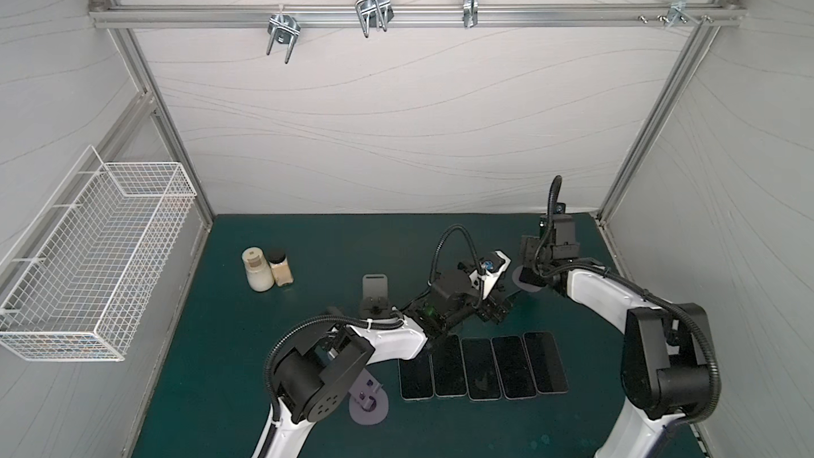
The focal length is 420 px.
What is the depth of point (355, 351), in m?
0.541
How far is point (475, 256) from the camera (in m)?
0.761
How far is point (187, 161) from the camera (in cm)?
109.7
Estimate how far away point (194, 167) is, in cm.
113.3
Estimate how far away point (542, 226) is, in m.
0.790
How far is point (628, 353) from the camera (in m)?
0.543
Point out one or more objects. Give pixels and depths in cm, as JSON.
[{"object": "phone with cracked screen", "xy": [511, 355], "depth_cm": 94.6}, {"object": "small brown bottle", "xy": [279, 262], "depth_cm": 101.3}, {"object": "black folding phone stand", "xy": [444, 289], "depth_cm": 72.1}, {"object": "cream plastic bottle", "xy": [260, 278], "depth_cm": 105.1}]
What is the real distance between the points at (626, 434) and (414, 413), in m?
0.408
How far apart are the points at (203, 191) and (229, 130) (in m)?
0.230
